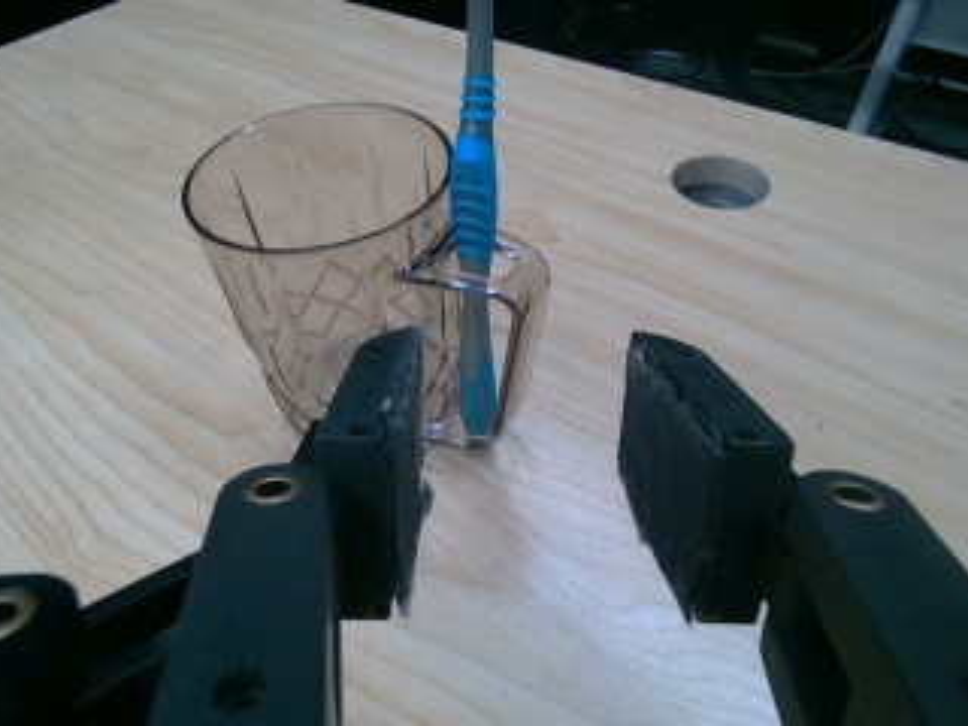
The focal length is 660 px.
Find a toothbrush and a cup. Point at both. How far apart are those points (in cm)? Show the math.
Toothbrush: pixel (473, 189), depth ≈ 16.5 cm
Cup: pixel (319, 189), depth ≈ 23.1 cm
Gap in the image plane ≈ 5.7 cm
Depth gap = 23.1 - 16.5 = 6.6 cm
Straight-line distance = sqrt(gap in the image plane^2 + depth gap^2) = sqrt(5.7^2 + 6.6^2) = 8.7 cm
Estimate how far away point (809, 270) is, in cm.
29.5
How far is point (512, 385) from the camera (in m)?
0.202
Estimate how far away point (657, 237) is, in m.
0.317
